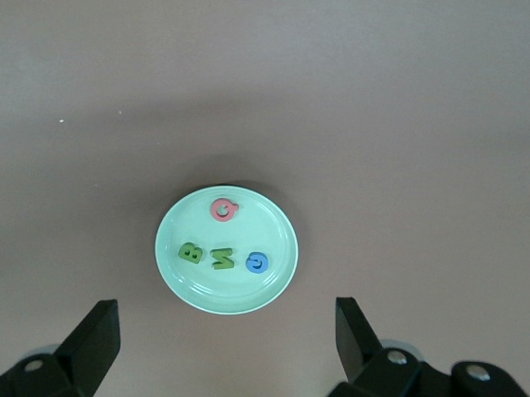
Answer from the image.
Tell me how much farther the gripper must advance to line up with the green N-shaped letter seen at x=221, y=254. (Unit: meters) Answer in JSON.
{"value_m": 0.354}
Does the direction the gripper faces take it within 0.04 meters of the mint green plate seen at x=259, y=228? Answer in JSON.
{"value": false}
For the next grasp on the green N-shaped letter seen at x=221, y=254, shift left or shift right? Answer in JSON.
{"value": "left"}
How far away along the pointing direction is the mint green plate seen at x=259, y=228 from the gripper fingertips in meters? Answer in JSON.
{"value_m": 0.351}
